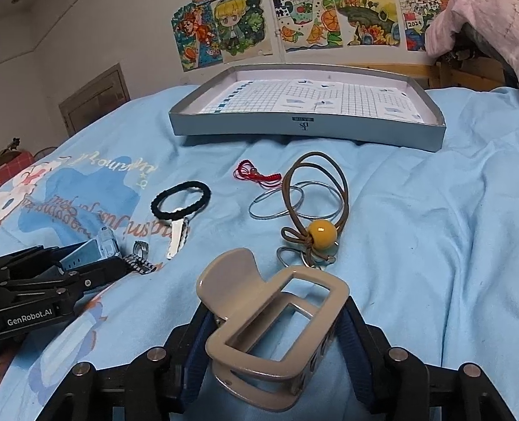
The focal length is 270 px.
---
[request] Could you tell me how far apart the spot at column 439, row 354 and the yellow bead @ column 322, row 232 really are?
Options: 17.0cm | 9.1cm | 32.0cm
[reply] 9.1cm
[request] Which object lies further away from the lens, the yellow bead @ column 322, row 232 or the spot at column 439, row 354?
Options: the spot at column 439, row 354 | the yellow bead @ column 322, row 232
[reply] the yellow bead @ column 322, row 232
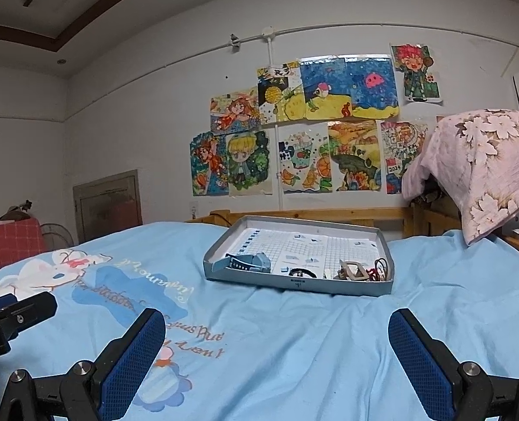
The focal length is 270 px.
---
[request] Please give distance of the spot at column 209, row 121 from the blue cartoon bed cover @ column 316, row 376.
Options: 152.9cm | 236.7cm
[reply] 152.9cm
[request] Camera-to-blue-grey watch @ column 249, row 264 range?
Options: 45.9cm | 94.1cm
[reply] 45.9cm
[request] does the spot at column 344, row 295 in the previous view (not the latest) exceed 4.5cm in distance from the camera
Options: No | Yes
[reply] Yes
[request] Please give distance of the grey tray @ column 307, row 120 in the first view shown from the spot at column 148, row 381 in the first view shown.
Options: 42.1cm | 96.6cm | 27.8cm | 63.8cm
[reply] 27.8cm
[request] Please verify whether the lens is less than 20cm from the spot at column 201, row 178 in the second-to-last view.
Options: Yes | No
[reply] No
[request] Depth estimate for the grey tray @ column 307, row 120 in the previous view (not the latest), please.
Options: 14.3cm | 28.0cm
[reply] 28.0cm
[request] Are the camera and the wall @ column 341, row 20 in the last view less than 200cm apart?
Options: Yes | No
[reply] Yes
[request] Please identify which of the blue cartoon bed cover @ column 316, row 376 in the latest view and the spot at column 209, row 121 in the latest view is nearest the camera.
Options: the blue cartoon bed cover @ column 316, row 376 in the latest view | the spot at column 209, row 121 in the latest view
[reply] the blue cartoon bed cover @ column 316, row 376 in the latest view
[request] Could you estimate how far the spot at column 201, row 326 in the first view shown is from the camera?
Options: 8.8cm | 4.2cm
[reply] 8.8cm
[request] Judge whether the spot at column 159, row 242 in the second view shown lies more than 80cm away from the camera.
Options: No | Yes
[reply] No
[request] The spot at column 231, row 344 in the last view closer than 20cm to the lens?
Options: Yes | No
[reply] No
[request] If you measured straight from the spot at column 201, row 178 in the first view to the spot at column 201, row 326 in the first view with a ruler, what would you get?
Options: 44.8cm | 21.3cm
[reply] 21.3cm
